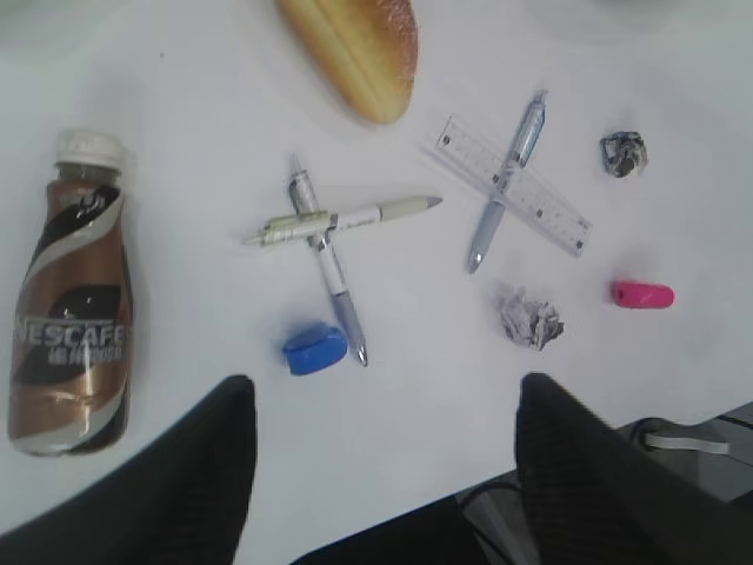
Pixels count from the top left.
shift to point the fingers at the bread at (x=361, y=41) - 13 mm left, 72 mm up
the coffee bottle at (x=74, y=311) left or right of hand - left
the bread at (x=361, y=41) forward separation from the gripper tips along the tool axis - 259 mm
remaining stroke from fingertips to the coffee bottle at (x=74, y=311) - 162 mm
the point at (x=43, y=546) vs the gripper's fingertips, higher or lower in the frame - lower
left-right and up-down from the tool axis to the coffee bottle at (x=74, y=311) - 155 mm left, 54 mm down
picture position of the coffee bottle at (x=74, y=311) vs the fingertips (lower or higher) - higher
